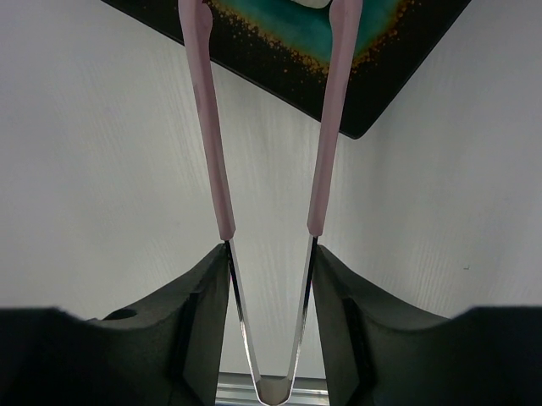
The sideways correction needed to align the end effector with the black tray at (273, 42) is 2 mm right.
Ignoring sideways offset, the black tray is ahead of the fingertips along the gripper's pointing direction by 90 mm.
